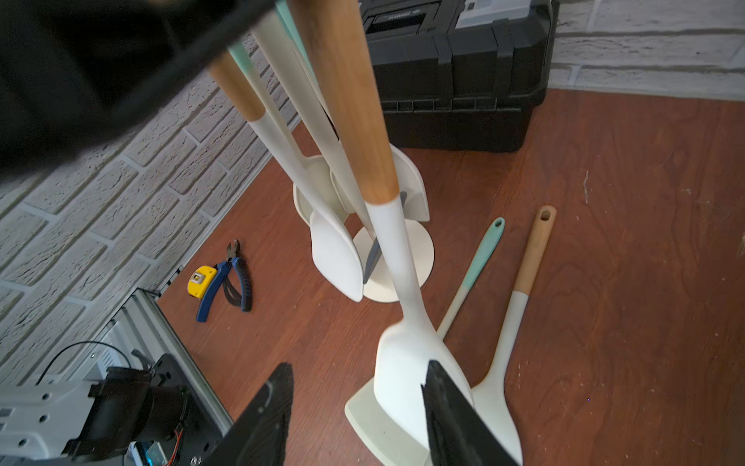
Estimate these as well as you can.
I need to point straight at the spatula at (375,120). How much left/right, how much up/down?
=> 0.5 centimetres right / 7.8 centimetres up
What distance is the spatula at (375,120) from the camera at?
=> 9.4 centimetres
